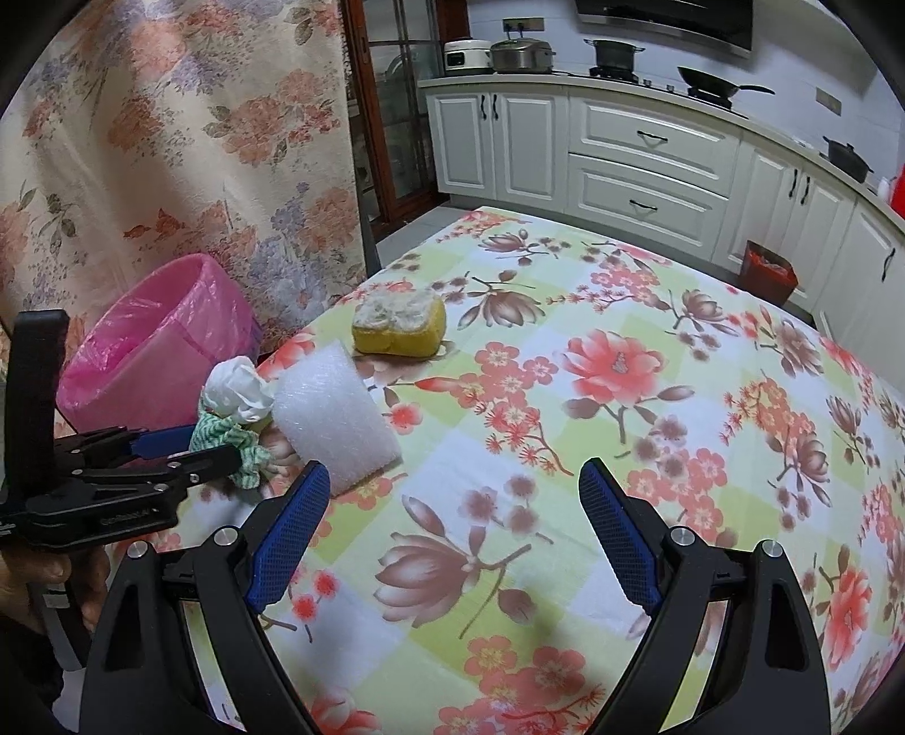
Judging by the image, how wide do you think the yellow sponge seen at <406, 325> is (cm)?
Roughly 7.0 cm

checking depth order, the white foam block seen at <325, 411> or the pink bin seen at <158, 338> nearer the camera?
The white foam block

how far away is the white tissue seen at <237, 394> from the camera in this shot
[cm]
Roughly 21.0 cm

